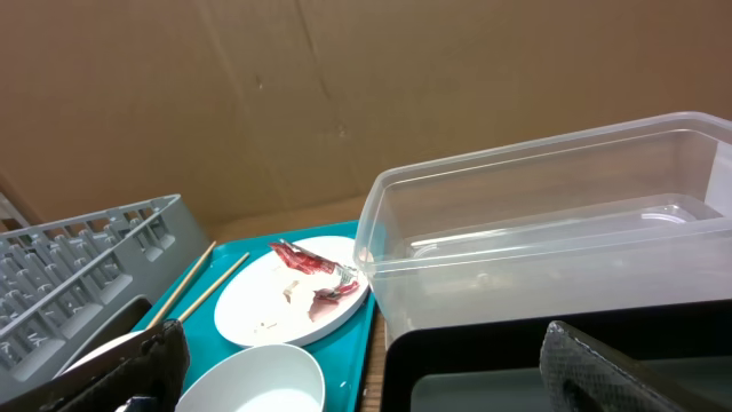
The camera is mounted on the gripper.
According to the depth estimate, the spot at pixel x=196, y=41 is 56.5 cm from the camera.
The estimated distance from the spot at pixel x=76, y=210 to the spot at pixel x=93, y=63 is 34.5 cm.
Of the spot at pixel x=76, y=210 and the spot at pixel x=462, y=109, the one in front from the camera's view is the spot at pixel x=462, y=109.
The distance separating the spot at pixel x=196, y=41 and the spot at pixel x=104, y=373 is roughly 60.9 cm.
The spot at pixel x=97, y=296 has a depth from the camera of 43.3 cm.
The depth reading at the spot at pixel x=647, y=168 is 37.3 cm.
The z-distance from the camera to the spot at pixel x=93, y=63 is 61.1 cm.
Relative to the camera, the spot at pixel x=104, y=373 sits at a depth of 6.6 cm.
